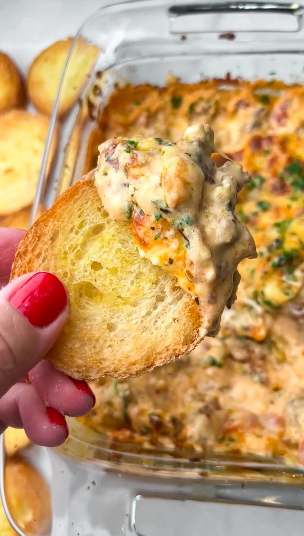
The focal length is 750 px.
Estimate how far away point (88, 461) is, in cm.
26.3
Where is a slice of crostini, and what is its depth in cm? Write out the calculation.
Pixel: (142, 254)
Edge pixels: (80, 376), (204, 127)
Apparent span = sqrt((204 - 80)^2 + (376 - 127)^2) = 278 px
Physical span: about 7.3 cm
Distance = focal length * physical span / apparent span = 750 * 7.3 / 278 = 19.7 cm
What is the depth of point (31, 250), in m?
0.199
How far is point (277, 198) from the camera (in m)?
0.273
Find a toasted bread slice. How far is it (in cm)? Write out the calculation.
Pixel: (108, 290)
Edge pixels: (51, 208), (156, 364)
Apparent span = sqrt((156 - 51)^2 + (364 - 208)^2) = 188 px
Physical span: about 5.0 cm
Distance = focal length * physical span / apparent span = 750 * 5.0 / 188 = 19.9 cm
